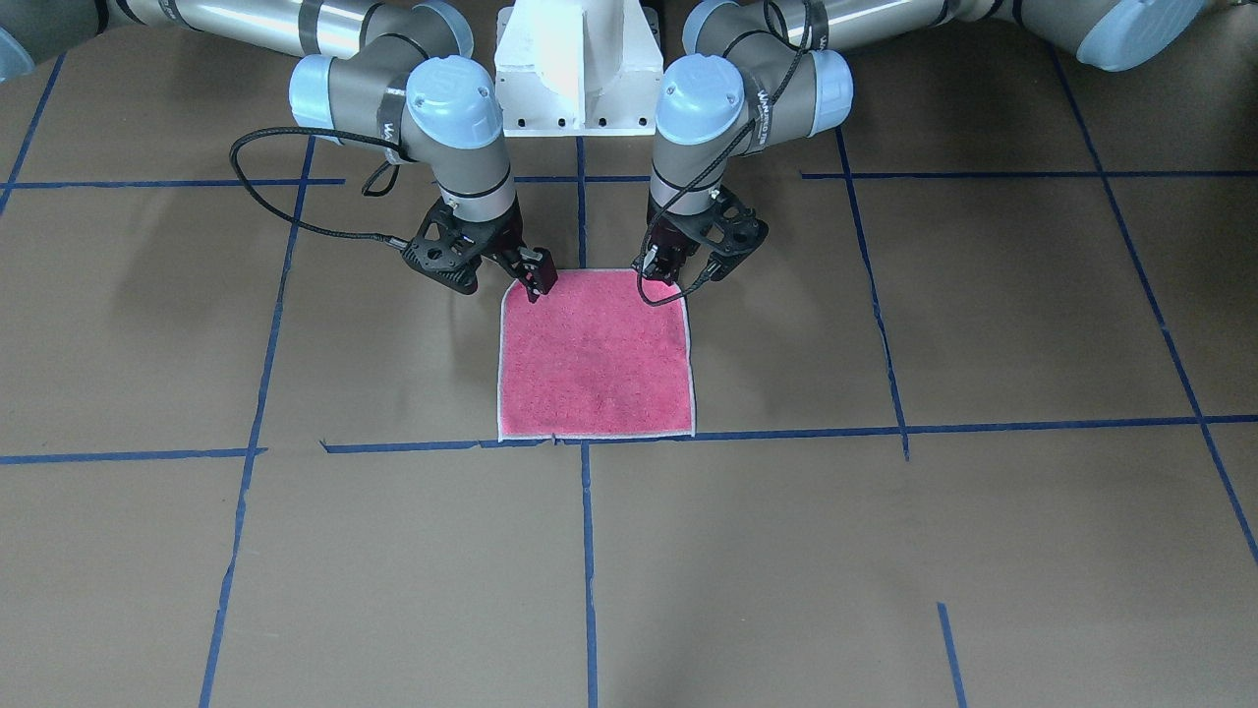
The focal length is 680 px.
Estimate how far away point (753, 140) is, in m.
0.65
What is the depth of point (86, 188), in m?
0.95
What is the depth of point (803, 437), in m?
0.85
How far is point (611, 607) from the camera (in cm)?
75.4
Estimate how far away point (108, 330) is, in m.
0.86
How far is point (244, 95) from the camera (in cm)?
102.9
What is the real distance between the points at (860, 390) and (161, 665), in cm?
85.2
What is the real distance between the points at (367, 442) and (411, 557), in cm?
14.9
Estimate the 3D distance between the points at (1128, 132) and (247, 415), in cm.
134.2
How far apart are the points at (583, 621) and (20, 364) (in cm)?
76.5
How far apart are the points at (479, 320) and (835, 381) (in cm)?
47.0
